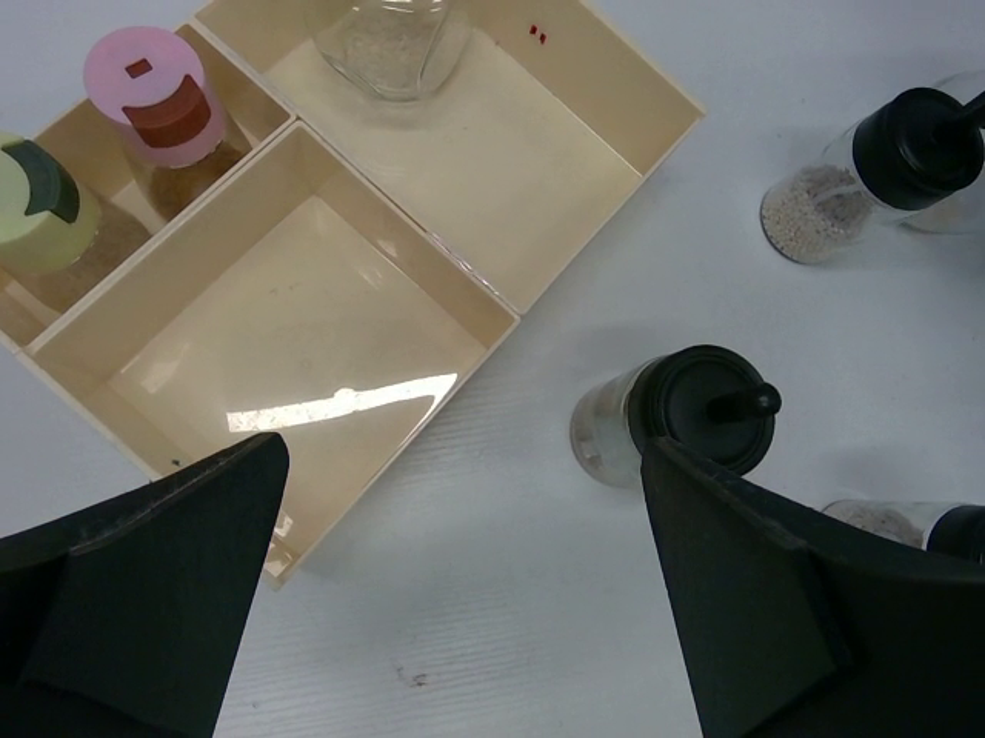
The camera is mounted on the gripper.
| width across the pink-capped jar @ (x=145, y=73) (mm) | 42 |
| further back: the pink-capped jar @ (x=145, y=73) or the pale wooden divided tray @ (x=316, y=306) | pale wooden divided tray |
